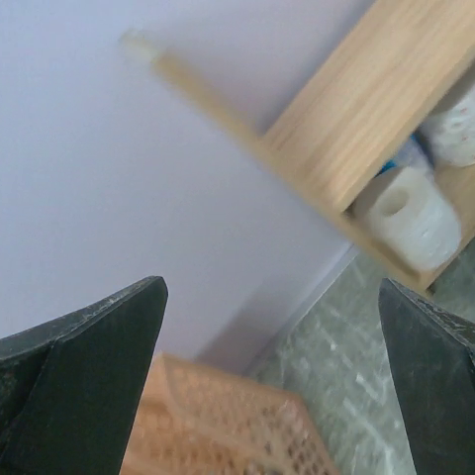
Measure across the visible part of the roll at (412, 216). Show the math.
Real span ≈ 9.1 cm
Opposite edges: (389, 245), (437, 187)
Apparent span = √((437 - 389)² + (245 - 187)²) = 75 px
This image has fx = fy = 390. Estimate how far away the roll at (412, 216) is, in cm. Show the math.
Depth = focal length · real span / apparent span = 390 · 9.1 / 75 = 47.3 cm
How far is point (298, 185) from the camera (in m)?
0.34
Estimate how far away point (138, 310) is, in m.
0.12
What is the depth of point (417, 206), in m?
0.45
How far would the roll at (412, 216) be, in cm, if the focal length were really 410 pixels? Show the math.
Depth = focal length · real span / apparent span = 410 · 9.1 / 75 = 49.7 cm
